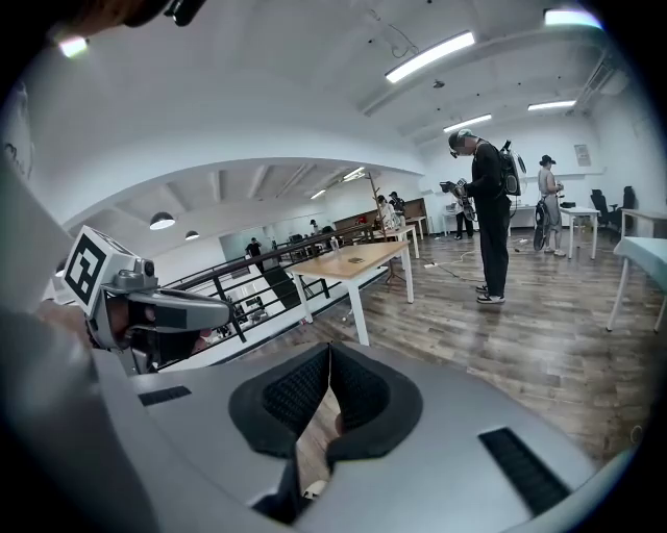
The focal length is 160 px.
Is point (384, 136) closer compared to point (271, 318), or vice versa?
point (271, 318)

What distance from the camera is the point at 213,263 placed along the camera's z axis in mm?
5419

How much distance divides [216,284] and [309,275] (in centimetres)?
104.8

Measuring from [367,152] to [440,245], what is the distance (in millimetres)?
2904

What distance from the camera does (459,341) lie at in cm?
100.4

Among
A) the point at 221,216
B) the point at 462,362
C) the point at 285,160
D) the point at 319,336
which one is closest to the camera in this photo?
the point at 462,362

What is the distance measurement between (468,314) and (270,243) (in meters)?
6.540

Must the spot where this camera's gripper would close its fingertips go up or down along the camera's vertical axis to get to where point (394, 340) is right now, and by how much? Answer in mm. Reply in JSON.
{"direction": "down", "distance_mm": 638}

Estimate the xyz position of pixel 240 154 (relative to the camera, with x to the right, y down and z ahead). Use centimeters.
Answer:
(-105.6, -126.9, 144.1)

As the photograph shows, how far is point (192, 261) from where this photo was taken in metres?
4.940

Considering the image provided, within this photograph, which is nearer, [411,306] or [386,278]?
[411,306]

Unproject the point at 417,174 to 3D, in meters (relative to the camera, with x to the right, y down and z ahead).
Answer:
(2.653, -2.812, 4.151)

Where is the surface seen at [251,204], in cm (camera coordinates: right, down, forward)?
(-329.7, -246.9, 582.4)

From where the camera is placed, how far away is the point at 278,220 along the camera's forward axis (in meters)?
6.069

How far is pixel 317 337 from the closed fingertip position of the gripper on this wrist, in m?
1.686

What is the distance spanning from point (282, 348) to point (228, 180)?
548.2cm

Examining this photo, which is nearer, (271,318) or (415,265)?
(271,318)

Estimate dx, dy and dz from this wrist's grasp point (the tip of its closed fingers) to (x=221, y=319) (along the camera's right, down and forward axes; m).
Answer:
(-0.107, 0.004, 0.032)

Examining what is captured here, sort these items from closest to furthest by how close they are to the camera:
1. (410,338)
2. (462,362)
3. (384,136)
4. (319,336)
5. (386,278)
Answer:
1. (462,362)
2. (410,338)
3. (319,336)
4. (386,278)
5. (384,136)

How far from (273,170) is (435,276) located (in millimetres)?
5385

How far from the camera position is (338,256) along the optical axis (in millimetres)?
1540

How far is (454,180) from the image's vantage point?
12.315 feet

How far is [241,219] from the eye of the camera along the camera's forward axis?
5719 mm

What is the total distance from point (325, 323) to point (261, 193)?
605.9 cm

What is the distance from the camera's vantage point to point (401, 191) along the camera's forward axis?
17.373 ft

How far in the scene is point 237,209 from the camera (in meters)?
5.652

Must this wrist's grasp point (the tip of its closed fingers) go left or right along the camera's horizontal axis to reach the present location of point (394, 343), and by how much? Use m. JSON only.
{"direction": "right", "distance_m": 0.561}
